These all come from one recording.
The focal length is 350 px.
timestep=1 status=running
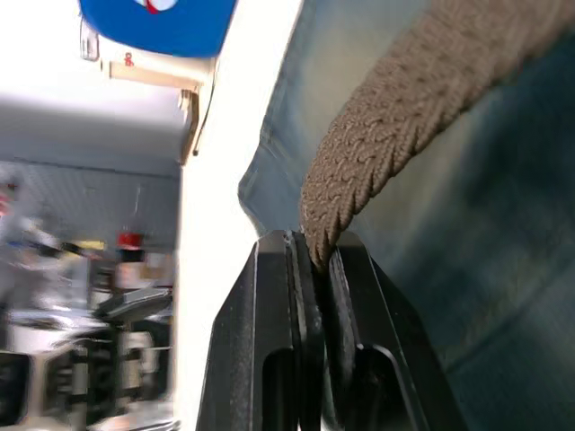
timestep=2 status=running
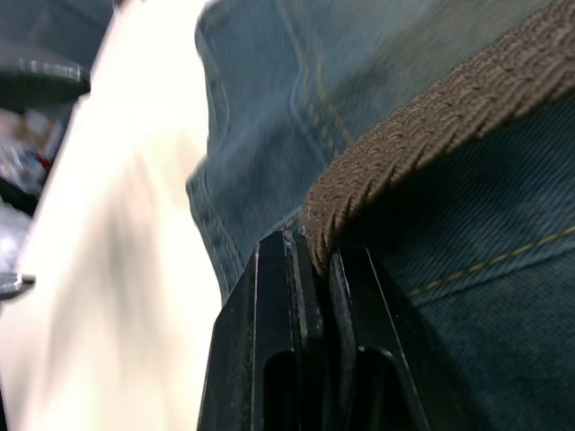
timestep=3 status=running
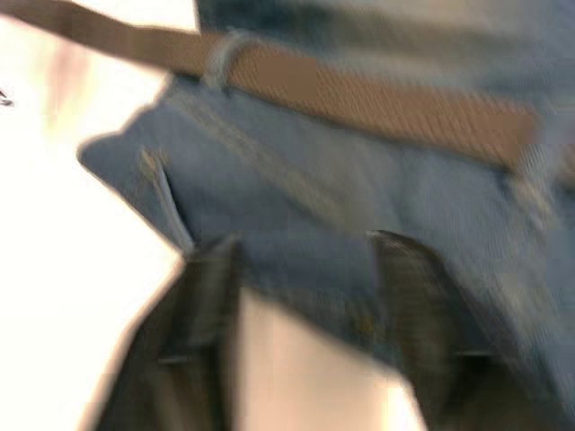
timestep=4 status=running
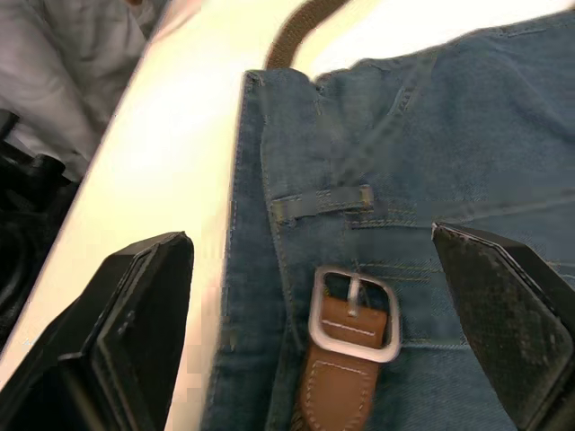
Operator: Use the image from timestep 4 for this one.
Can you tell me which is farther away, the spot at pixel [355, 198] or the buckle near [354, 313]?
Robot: The spot at pixel [355, 198]
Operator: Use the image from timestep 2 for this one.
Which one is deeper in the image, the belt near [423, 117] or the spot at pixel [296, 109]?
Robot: The spot at pixel [296, 109]
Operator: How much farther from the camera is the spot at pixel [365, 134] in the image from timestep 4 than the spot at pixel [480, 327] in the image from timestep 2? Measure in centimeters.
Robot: 11.1 centimetres
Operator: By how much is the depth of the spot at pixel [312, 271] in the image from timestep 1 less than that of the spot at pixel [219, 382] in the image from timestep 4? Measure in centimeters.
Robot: 6.6 centimetres
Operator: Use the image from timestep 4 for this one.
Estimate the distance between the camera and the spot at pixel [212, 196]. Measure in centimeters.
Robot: 19.8 centimetres
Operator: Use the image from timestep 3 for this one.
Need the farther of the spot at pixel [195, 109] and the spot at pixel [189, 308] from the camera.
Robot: The spot at pixel [195, 109]
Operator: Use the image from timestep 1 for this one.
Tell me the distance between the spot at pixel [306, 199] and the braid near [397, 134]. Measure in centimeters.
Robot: 2.5 centimetres
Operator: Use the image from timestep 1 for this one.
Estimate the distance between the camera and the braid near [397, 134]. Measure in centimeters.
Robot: 6.4 centimetres
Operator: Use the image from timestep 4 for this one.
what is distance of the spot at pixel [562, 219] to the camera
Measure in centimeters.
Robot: 16.5 centimetres
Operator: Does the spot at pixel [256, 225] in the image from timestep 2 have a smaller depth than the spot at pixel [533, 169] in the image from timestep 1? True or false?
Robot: False
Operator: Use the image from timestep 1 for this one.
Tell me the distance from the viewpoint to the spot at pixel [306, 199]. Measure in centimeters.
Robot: 7.9 centimetres
